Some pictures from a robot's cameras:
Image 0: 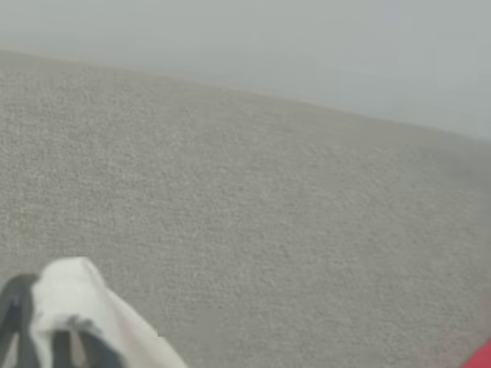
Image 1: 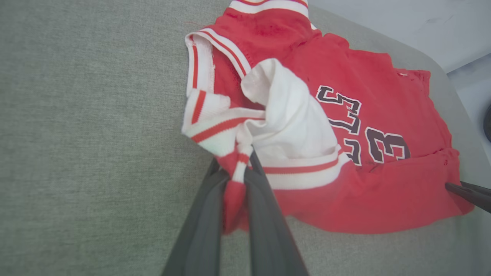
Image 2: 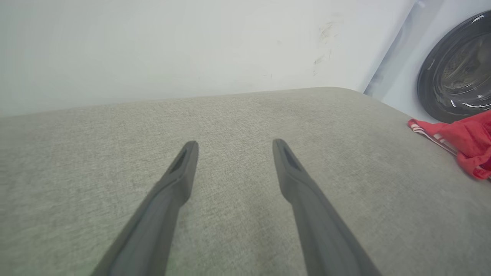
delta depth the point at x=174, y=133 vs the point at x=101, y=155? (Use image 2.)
41 millimetres
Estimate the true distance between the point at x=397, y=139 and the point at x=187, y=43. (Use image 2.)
424 millimetres
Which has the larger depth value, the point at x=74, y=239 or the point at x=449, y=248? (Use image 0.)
the point at x=449, y=248
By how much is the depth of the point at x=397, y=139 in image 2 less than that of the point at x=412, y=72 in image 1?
54 millimetres
